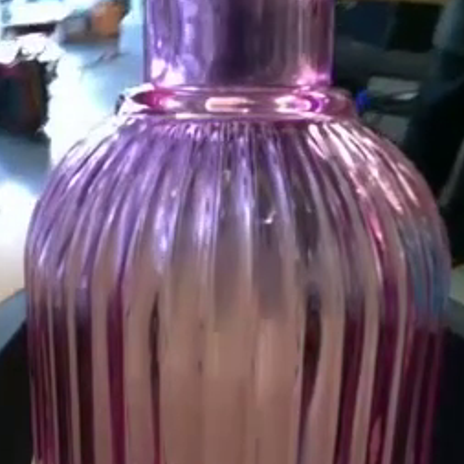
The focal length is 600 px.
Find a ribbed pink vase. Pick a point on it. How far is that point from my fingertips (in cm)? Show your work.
Where the fingertips would meet: at (216, 307), depth: about 10.9 cm
Ribbed pink vase: at (239, 252), depth: about 6.4 cm
Ahead = object depth - fingertip depth = 6.4 - 10.9 = -4.5 cm
Right of the fingertips: about -0.2 cm
Down from the fingertips: about -1.4 cm
Total distance = sqrt(ahead^2 + right^2 + down^2) = sqrt((-4.5)^2 + (-0.2)^2 + (-1.4)^2) = 4.7 cm
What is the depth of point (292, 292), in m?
0.064
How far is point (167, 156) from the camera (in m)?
0.071
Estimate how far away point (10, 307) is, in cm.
9.0
